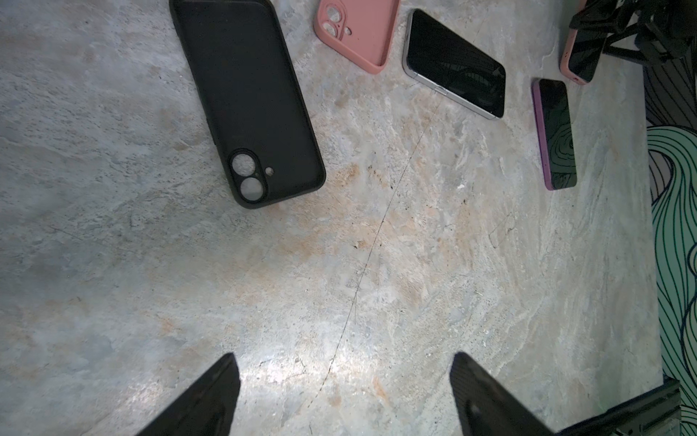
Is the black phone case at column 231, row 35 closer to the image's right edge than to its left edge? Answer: no
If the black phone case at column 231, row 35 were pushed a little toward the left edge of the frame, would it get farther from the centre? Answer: yes
